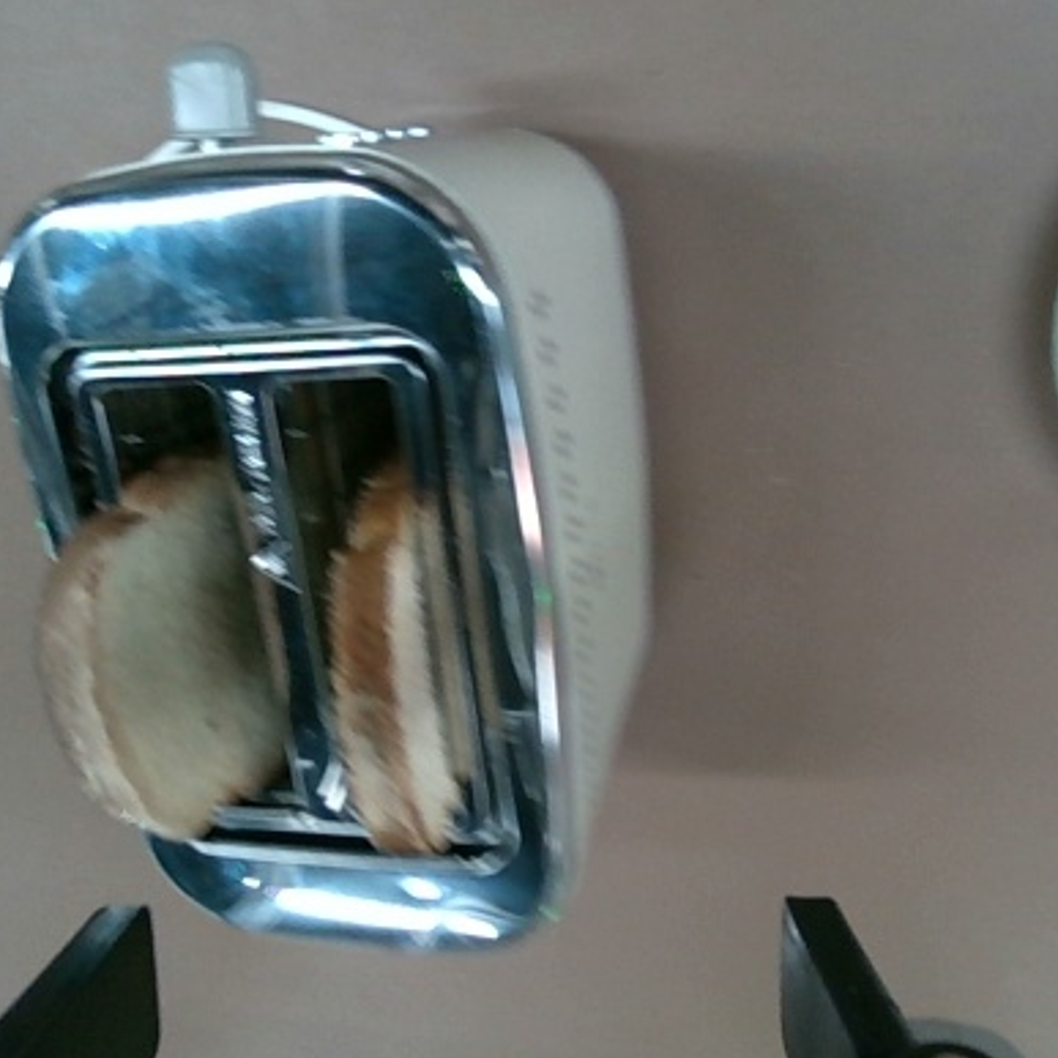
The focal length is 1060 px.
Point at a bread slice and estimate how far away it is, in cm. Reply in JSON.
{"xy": [165, 717], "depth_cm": 29.6}
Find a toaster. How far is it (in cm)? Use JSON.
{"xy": [299, 293], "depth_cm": 26.1}
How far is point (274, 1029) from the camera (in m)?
0.64
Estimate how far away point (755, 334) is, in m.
0.42
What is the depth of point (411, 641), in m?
0.27
